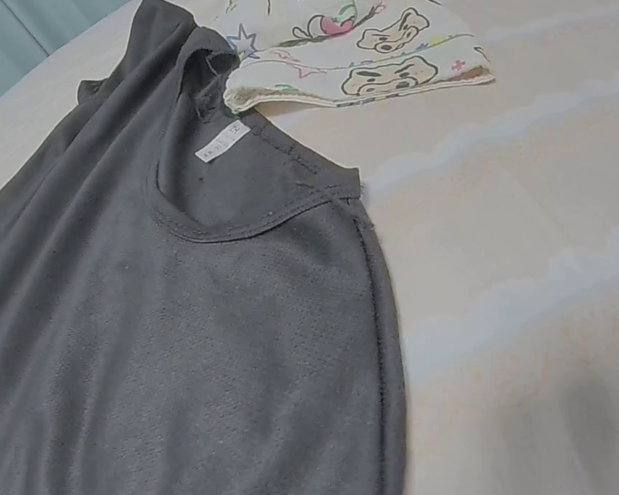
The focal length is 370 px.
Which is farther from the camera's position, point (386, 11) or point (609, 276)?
point (386, 11)

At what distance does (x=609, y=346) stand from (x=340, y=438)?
0.084 m

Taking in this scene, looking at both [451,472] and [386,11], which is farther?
[386,11]

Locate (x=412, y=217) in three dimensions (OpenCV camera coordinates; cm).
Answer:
(3.8, -1.2, 14.2)

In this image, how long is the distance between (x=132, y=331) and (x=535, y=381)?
0.139m

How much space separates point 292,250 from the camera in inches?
5.52

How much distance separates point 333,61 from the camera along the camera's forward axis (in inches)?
9.25

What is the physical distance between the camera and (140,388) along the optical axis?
0.380 ft

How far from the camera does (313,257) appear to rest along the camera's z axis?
0.134m

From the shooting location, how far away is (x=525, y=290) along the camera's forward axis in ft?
0.362

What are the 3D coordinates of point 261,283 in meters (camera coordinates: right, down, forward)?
(-0.017, 0.012, 0.131)

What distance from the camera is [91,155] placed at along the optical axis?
10.16 inches

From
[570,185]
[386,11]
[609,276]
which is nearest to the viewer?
[609,276]

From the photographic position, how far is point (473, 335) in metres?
0.106

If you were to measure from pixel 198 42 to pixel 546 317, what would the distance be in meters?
0.269

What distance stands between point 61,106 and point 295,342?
0.512m

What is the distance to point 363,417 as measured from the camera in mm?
96

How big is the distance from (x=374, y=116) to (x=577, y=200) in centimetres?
10.2

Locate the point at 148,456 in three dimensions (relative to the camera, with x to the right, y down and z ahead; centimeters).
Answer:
(-5.1, 6.5, 10.0)

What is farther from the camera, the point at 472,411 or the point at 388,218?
the point at 388,218

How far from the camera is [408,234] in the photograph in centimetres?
13.7

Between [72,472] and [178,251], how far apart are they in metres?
0.100

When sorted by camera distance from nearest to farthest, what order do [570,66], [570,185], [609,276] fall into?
[609,276] < [570,185] < [570,66]
